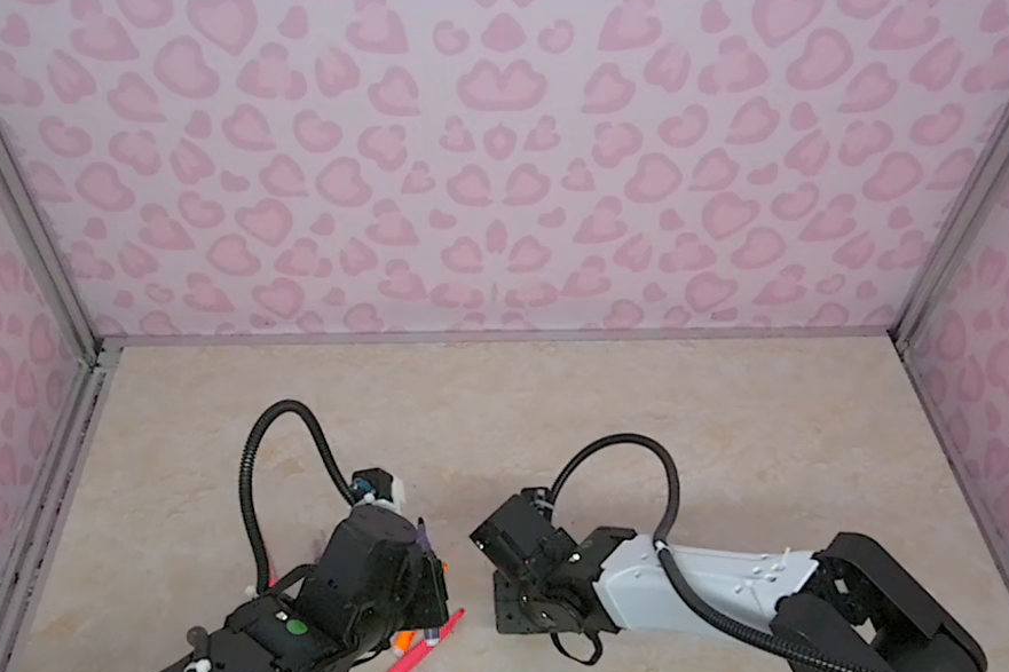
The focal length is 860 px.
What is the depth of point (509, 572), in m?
0.779
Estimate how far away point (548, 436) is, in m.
1.124
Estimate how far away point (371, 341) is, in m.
1.241
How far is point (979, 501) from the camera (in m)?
1.107
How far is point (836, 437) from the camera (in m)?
1.126
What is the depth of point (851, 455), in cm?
110.3
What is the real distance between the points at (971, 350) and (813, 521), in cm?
34.7
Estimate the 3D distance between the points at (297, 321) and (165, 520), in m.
0.356
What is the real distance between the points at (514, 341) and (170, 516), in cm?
52.6
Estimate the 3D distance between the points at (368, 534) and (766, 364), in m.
0.775
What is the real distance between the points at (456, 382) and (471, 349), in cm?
6.5
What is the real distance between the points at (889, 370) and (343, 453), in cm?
77.1
